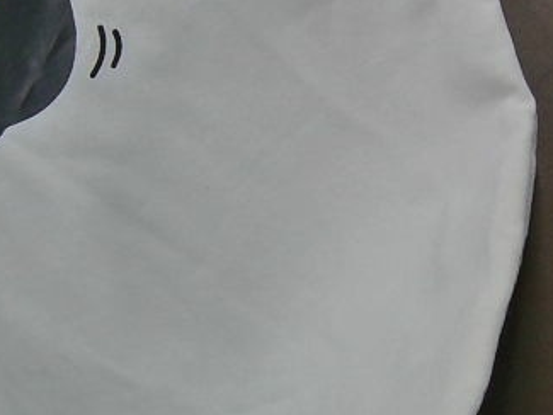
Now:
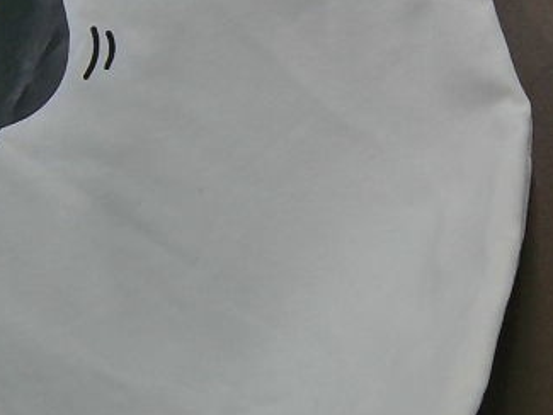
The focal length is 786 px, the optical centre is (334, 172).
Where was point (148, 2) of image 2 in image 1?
[155, 1]
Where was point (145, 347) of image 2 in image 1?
[151, 345]
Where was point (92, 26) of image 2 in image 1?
[99, 24]
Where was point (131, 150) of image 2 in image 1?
[138, 148]
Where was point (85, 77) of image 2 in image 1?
[92, 75]
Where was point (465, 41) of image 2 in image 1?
[471, 40]
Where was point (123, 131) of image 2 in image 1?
[129, 130]
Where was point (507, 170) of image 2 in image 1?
[514, 169]
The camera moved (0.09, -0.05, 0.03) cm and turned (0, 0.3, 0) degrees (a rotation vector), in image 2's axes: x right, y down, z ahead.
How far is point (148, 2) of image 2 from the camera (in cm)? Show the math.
Match in image 1: (155, 1)
Lens distortion: small
Corrected for the turn = (155, 1) rotated by (0, -0.3, 0) degrees = (151, 1)
Shift in x = 151 − 148 = 3 px, too small to triangulate
Depth ≈ 31.4 cm
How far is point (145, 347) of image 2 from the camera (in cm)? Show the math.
Match in image 1: (151, 345)
Lens distortion: small
Corrected for the turn = (151, 345) rotated by (0, -0.3, 0) degrees = (147, 345)
Shift in x = 147 − 145 = 2 px, too small to triangulate
Depth ≈ 30.4 cm
